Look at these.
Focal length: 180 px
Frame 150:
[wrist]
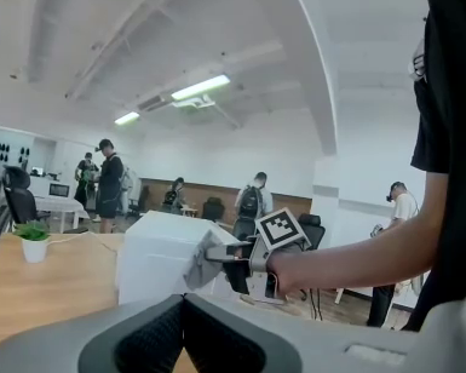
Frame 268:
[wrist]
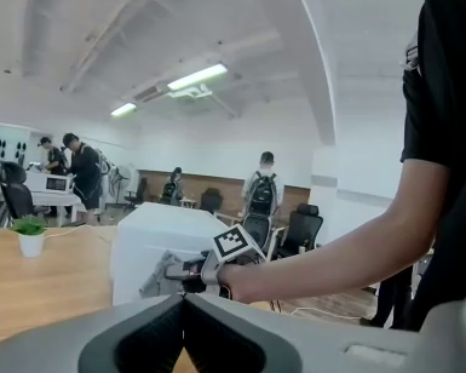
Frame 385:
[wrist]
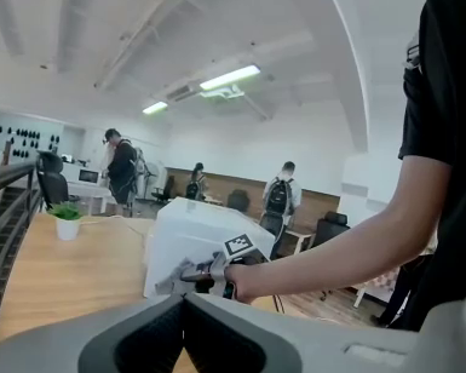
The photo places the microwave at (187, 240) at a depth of 43 cm.
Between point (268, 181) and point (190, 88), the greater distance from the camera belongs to point (268, 181).
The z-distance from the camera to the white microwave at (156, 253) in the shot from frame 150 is 37 cm.
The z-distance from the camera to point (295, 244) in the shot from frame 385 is 324 cm.
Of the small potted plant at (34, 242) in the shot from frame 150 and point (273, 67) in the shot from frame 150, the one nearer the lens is the small potted plant at (34, 242) in the shot from frame 150.
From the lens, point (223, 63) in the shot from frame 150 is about 282 cm away.
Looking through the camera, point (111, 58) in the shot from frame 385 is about 312 cm away.
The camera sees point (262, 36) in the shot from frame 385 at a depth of 246 cm.
